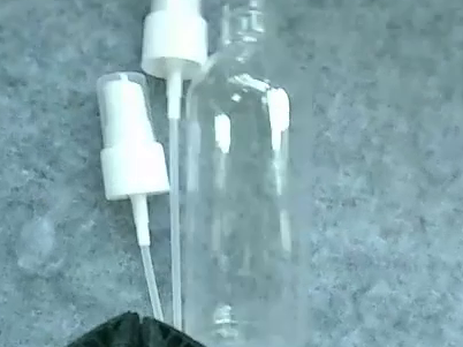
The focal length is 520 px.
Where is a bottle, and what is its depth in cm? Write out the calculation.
Location: (248, 157)
Opposite edges: (185, 176), (308, 178)
Size in pixels = √((308 − 185)² + (178 − 176)²) = 123 px
True size ≈ 4.7 cm
Distance = focal length × true size ÷ size in pixels = 520 × 4.7 ÷ 123 = 19.9 cm
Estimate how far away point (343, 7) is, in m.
0.198
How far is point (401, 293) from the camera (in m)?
0.202
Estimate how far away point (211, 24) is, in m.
0.195
